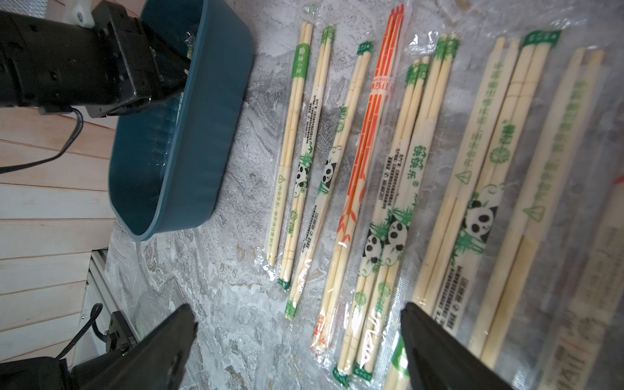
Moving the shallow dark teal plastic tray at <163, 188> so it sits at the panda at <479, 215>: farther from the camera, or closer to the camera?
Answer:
closer
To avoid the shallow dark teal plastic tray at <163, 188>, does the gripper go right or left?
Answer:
right
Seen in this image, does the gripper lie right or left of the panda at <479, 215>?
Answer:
left
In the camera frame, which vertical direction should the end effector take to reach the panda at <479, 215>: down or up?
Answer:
up
